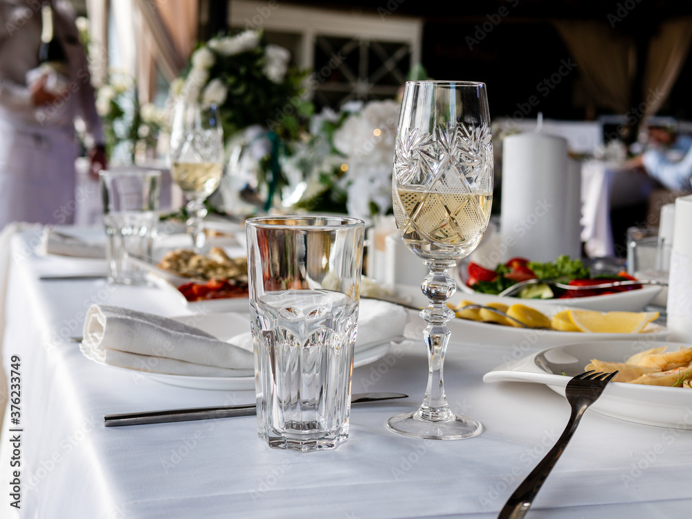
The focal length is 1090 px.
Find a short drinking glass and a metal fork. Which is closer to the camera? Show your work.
Short drinking glass: at (304, 326), depth ≈ 65.5 cm
Metal fork: at (569, 286), depth ≈ 96.9 cm
Depths: 65.5 < 96.9
Closer to the camera: short drinking glass
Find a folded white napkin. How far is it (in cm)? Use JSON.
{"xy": [196, 344], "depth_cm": 72.3}
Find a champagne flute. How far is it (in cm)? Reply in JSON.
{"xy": [442, 219], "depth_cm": 68.7}
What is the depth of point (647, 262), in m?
1.124
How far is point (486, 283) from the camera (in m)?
1.059
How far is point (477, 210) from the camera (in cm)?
68.8
